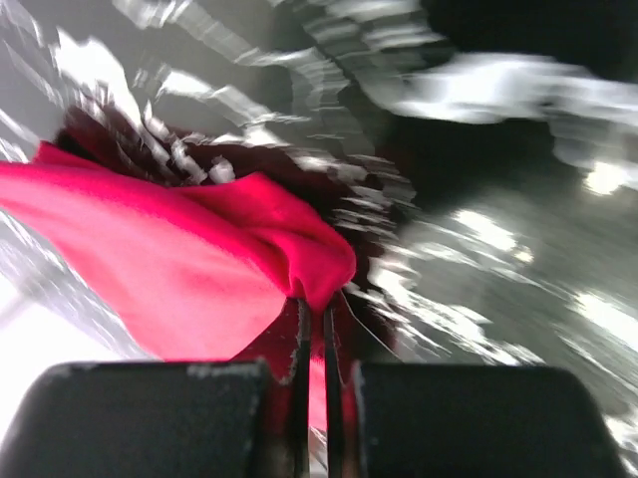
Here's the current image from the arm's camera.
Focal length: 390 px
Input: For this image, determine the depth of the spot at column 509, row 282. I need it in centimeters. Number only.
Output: 12.7
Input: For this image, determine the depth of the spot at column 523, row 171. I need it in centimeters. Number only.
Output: 9.8
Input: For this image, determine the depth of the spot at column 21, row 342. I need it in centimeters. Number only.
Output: 84.5
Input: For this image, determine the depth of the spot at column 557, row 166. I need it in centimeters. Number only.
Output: 9.3
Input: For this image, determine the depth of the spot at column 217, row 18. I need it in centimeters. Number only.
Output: 10.8
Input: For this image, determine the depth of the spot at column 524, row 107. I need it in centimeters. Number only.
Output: 8.7
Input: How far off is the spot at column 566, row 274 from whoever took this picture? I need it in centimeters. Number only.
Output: 11.4
